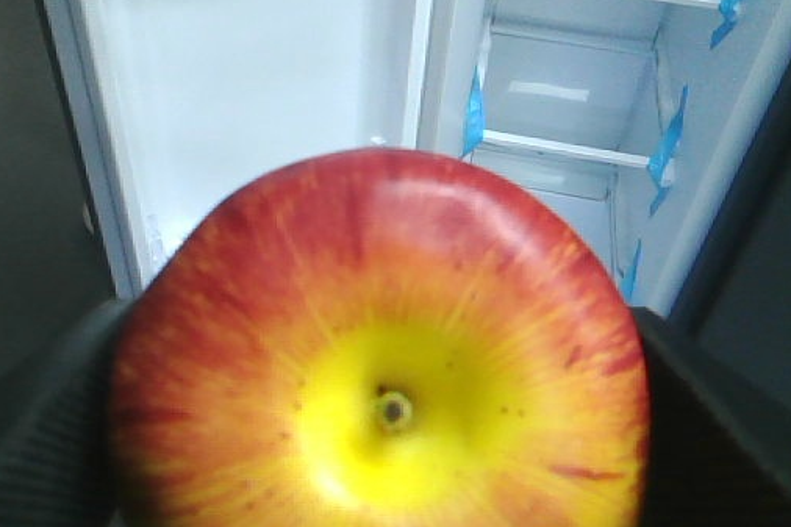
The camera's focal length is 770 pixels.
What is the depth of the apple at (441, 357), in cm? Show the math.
Physical span ≈ 6.5 cm
Opposite edges: (116, 357), (641, 357)
Apparent span = 641 - 116 = 525 px
Distance = focal length · physical span / apparent span = 770 · 6.5 / 525 = 9.5 cm
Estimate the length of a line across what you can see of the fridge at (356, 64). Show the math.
Physical span ≈ 72.7 cm
Opposite edges: (60, 64), (788, 64)
Apparent span = 788 - 60 = 728 px
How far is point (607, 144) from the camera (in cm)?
149.2
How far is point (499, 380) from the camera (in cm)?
9.3
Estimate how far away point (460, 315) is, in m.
0.094
